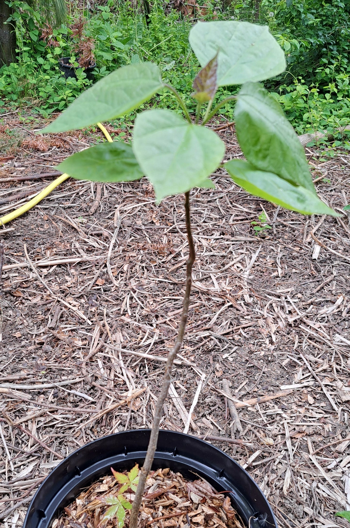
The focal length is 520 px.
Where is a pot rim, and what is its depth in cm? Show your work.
Position in the image: (74, 67)
Edge pixels: (58, 62), (95, 67)
Apparent span = √((95 − 58)² + (67 − 62)²) = 37 px
Actual span ≈ 25.7 cm
Depth = focal length × actual span ÷ apparent span = 520 × 25.7 ÷ 37 = 361.2 cm
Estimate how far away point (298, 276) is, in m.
2.269
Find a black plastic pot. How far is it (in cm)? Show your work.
Position in the image: (73, 69)
Edge pixels: (58, 65), (94, 74)
Apparent span = √((94 − 58)² + (74 − 65)²) = 37 px
Actual span ≈ 25.3 cm
Depth = focal length × actual span ÷ apparent span = 520 × 25.3 ÷ 37 = 355.6 cm
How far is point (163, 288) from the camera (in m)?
2.178
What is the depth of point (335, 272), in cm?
228.3
